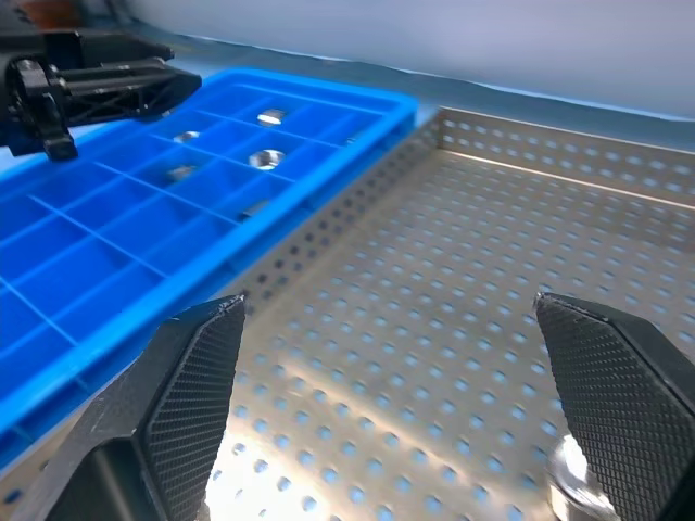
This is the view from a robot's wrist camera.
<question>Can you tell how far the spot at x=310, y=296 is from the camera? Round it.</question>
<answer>Approximately 30 cm.</answer>
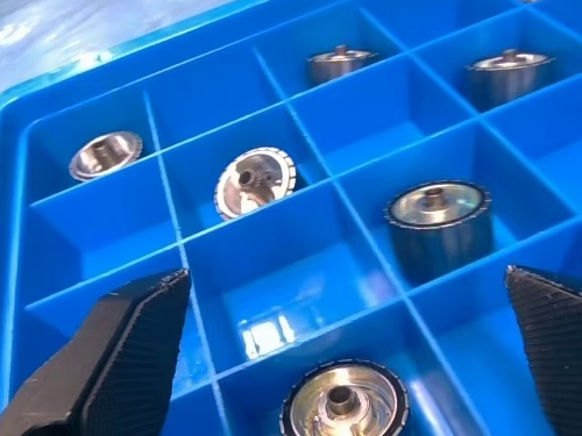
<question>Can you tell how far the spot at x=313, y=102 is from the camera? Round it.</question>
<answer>Approximately 18 cm.</answer>
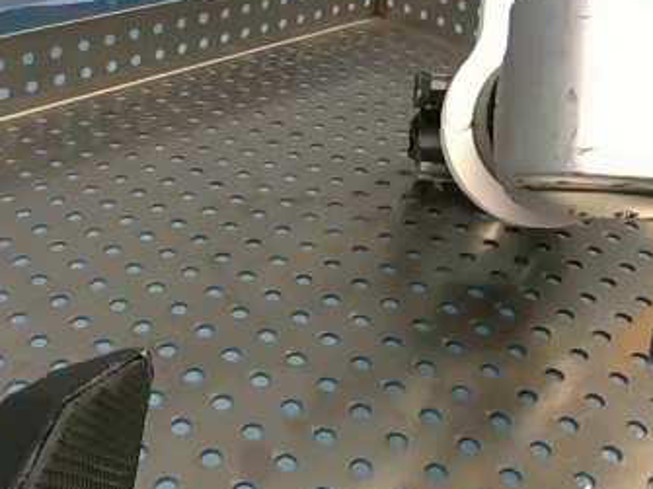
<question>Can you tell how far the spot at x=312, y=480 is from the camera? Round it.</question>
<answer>Approximately 22 cm.</answer>
